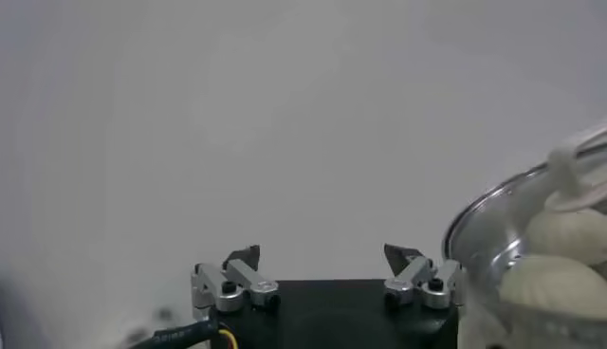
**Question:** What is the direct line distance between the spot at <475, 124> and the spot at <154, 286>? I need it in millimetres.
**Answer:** My estimate is 693 millimetres.

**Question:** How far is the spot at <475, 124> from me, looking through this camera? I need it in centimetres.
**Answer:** Roughly 56.1 centimetres from the viewpoint.

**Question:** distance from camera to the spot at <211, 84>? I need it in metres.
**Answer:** 0.586 metres from the camera.

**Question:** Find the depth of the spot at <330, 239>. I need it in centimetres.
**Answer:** Somewhere near 59.6 centimetres.

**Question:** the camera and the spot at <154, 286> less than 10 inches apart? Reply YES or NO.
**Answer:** NO

